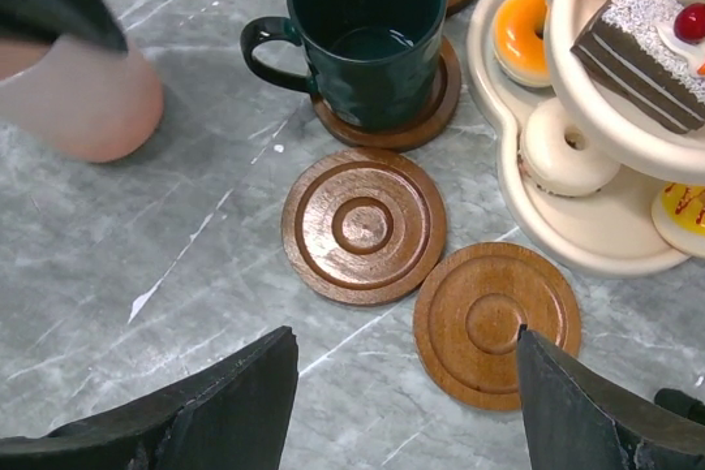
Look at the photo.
**Question:** If the robot picked up the pale pink glossy mug, which horizontal direction would it need to carry it to reach the brown saucer located at (488, 289)?
(a) right
(b) left
**Answer:** (a)

**Question:** Looking at this image, if the gripper moves 30 cm forward, will the fingertips stop short of the pale pink glossy mug?
(a) No
(b) Yes
**Answer:** (a)

**Question:** Down or up in the picture: which way must the pale pink glossy mug go to end up at the brown saucer located at (488, 289)?
(a) down
(b) up
**Answer:** (a)

